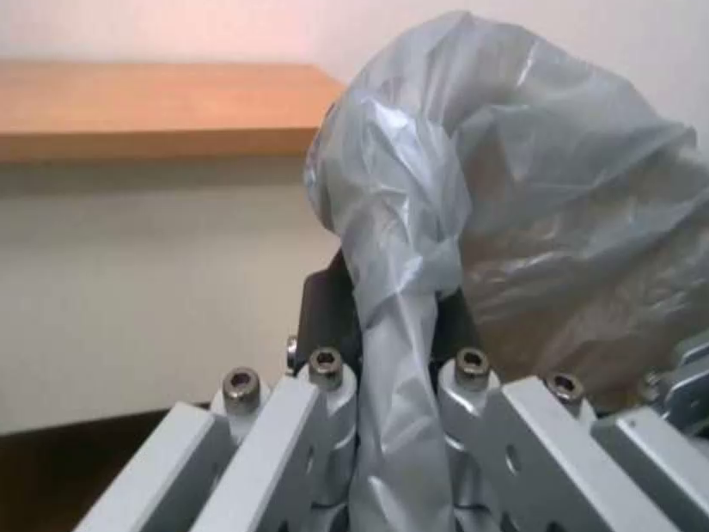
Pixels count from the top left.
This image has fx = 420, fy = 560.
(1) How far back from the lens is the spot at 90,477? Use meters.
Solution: 0.523 m
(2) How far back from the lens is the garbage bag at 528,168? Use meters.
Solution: 0.139 m
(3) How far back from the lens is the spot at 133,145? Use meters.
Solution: 0.231 m
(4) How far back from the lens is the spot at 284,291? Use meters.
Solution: 0.306 m
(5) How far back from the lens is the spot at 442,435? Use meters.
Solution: 0.095 m
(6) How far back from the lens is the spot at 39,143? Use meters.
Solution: 0.218 m
